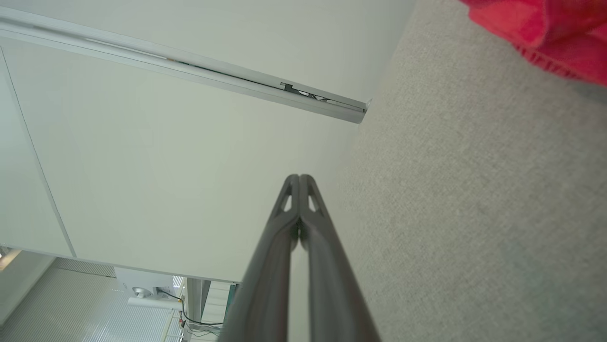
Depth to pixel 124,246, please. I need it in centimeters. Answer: Depth: 102.3 cm.
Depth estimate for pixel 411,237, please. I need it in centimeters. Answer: That's 20.4 cm.
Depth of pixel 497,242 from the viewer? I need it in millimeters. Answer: Pixel 497,242 sits about 134 mm away.
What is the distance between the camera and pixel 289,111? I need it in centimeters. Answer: The camera is 68.8 cm from pixel 289,111.
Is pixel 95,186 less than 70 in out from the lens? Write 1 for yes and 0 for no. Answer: 1
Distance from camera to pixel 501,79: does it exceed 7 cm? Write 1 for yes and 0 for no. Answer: 1
